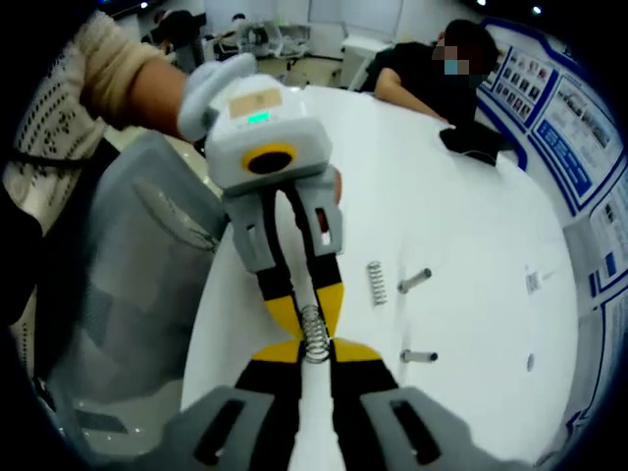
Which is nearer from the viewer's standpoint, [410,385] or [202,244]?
[410,385]

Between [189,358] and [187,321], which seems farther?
[187,321]

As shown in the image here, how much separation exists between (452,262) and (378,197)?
155 millimetres

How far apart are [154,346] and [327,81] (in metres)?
3.090

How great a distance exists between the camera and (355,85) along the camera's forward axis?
4.491ft

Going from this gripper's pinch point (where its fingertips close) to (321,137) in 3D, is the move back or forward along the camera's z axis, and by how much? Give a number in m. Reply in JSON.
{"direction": "back", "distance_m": 0.032}

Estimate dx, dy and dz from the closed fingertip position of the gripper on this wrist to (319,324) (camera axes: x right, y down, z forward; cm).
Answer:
(-0.3, -0.6, 0.9)

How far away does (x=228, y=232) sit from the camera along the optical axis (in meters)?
0.255

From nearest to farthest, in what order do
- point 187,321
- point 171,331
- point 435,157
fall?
point 171,331, point 187,321, point 435,157

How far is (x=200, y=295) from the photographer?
0.281 metres

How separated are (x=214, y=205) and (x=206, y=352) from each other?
7.24 inches

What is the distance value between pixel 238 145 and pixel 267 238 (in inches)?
2.91

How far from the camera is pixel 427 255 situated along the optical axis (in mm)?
266

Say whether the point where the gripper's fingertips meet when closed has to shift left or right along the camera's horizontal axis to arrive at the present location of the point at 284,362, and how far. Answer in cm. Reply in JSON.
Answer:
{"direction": "left", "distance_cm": 1.8}

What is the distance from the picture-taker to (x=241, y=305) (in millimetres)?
216

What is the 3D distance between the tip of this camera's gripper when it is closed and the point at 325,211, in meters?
0.086

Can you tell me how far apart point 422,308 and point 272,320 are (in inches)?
7.29

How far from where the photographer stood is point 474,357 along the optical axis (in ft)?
0.655

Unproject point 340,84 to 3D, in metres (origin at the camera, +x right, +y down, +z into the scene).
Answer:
(0.301, -2.027, 2.076)

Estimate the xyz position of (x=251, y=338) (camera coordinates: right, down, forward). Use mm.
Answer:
(-72, 104, 201)

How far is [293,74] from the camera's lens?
225.6 cm

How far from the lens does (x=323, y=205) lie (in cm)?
14.5

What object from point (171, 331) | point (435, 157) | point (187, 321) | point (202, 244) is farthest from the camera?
point (435, 157)

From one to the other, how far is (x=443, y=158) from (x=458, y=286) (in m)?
0.303

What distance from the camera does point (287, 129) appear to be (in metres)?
0.081

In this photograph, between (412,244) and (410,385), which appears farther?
(412,244)

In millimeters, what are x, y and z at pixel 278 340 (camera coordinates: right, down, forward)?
(-42, 105, 202)
